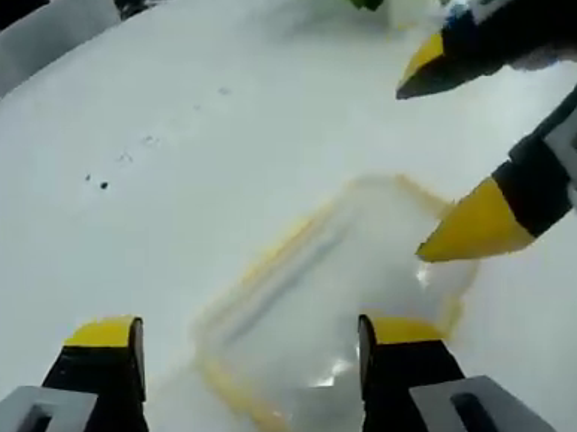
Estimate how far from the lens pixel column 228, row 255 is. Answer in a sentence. The depth is 27.0 cm.
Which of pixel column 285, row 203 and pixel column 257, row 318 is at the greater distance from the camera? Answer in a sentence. Pixel column 285, row 203 lies farther out.
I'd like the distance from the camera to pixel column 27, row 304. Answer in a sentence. It's 23.9 cm away.
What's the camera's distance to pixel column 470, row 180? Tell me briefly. Roughly 29.6 cm from the viewpoint.
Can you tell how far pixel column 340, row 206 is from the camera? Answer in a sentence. The camera is 29.2 cm from pixel column 340, row 206.
